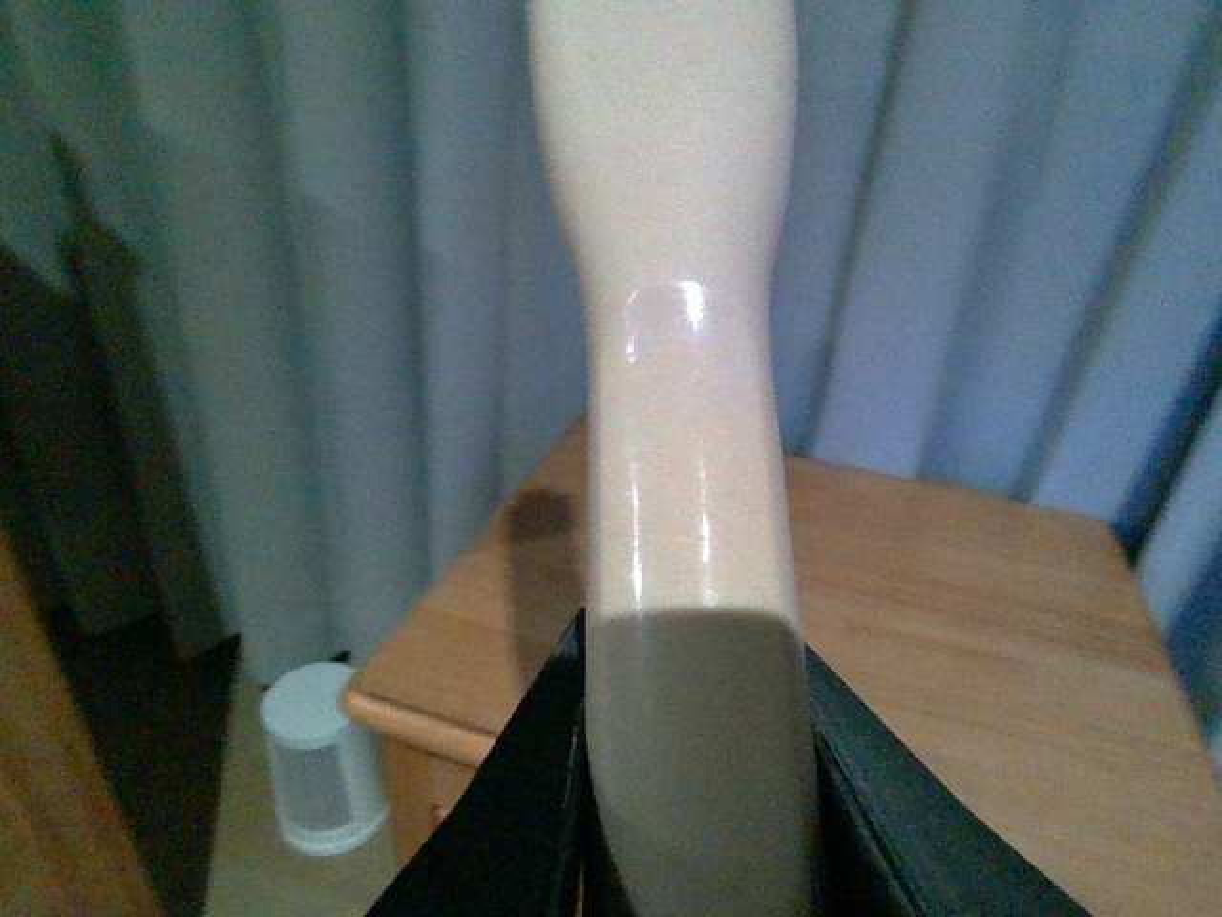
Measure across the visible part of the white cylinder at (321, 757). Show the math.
Actual size ≈ 19.5 cm
Edge pixels: (305, 667), (339, 853)
Size in pixels = √((339 − 305)² + (853 − 667)²) = 189 px
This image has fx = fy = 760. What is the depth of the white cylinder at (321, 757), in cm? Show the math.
Distance = focal length × actual size / size in pixels = 760 × 19.5 / 189 = 78.4 cm
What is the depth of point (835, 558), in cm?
57.3
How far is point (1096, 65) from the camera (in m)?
0.497
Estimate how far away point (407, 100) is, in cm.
61.7
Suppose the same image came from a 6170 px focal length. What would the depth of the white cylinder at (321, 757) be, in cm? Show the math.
Distance = focal length × actual size / size in pixels = 6170 × 19.5 / 189 = 636.6 cm
